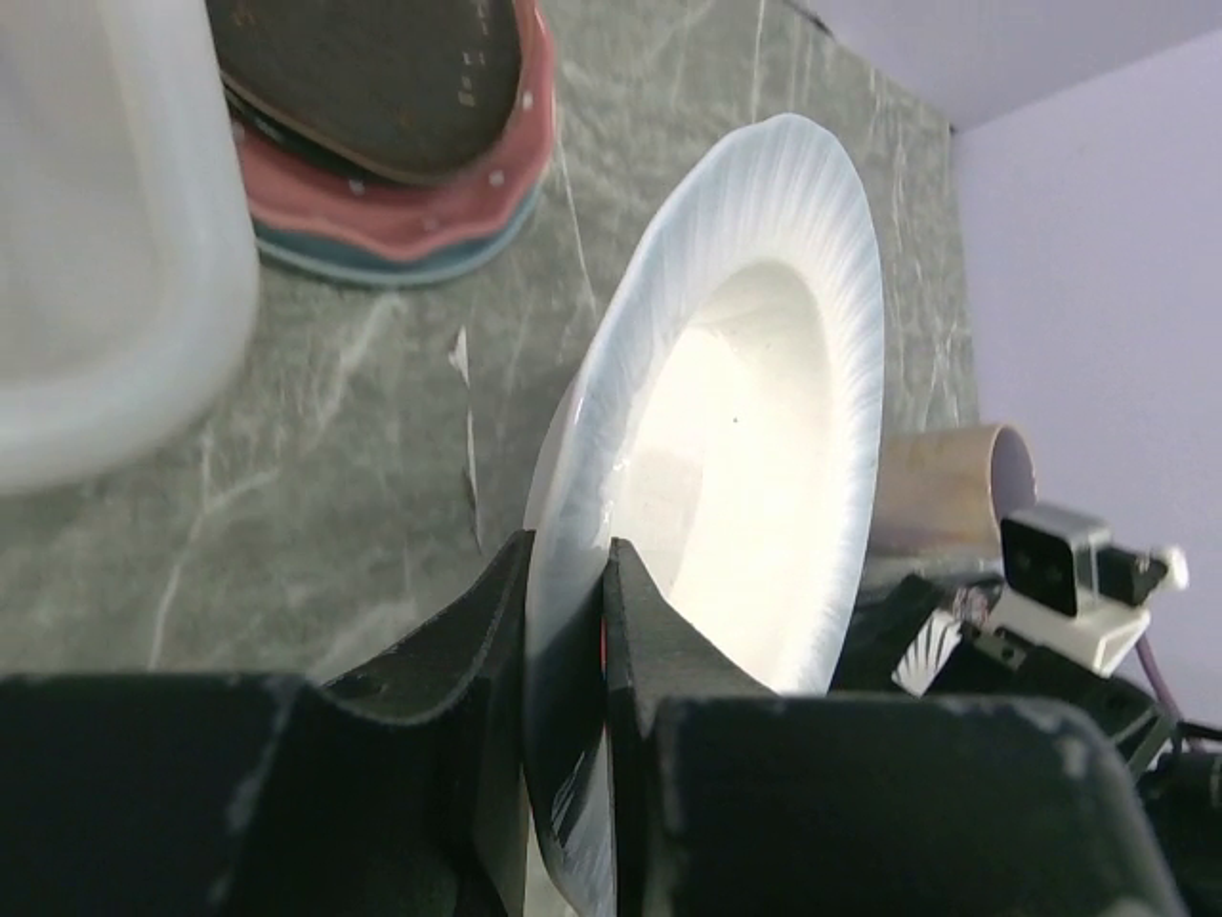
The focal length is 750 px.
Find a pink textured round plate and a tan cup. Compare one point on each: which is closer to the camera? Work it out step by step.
Pink textured round plate: at (401, 224), depth ≈ 29.8 cm
Tan cup: at (948, 482), depth ≈ 46.3 cm
Depths: 29.8 < 46.3
Closer: pink textured round plate
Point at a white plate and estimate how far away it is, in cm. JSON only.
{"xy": [715, 430], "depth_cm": 20.7}
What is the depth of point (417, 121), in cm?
29.4
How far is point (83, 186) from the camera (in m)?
0.165
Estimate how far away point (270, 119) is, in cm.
24.8
